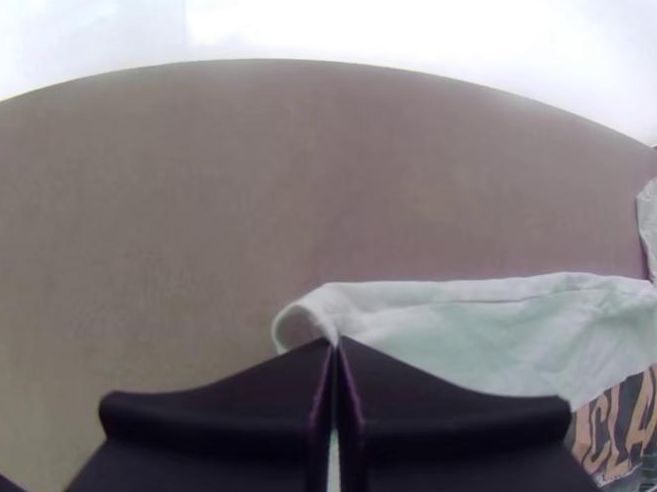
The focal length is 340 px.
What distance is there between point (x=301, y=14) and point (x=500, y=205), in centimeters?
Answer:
18 cm
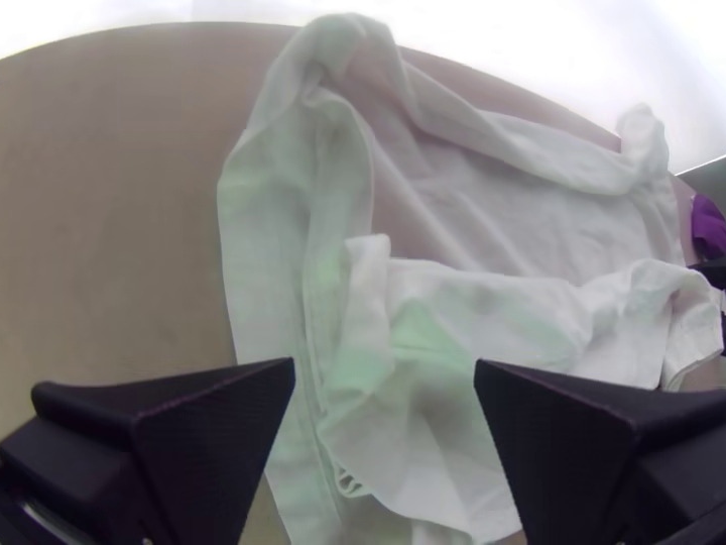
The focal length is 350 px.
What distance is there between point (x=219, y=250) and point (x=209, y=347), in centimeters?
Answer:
5 cm
